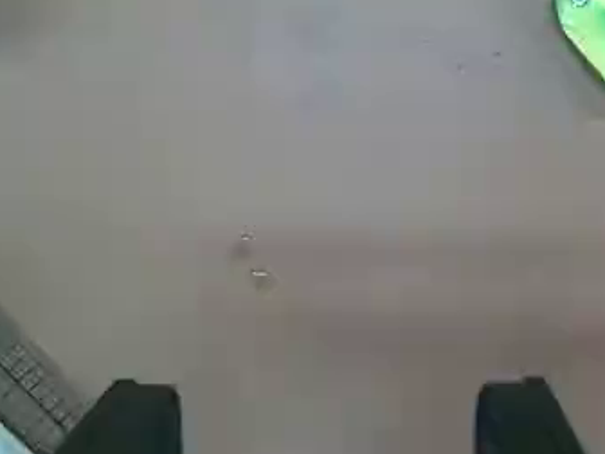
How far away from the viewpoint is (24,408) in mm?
675

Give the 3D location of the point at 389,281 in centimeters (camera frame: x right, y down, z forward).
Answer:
(7.8, 4.8, 61.4)

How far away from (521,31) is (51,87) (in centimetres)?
40.8

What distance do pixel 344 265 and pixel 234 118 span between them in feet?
0.525

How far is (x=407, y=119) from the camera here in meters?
0.588

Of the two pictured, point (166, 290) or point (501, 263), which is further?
point (166, 290)

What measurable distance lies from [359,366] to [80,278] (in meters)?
0.261

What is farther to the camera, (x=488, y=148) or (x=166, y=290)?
(x=166, y=290)

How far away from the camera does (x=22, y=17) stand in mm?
616

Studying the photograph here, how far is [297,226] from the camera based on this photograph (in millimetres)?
616

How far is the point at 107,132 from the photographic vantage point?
0.624 metres

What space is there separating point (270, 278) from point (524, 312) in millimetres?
226

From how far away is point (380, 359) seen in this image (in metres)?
0.627

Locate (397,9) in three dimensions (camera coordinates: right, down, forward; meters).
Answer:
(0.080, -0.184, 0.573)

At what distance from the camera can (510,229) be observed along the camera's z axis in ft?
1.944

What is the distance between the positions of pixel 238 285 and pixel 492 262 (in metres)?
0.225

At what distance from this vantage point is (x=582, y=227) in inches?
22.99

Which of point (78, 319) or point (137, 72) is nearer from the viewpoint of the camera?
point (137, 72)

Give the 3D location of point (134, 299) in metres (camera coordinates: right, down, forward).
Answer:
(-0.148, 0.064, 0.647)

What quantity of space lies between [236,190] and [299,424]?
21.9cm

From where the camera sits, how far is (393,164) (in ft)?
1.956
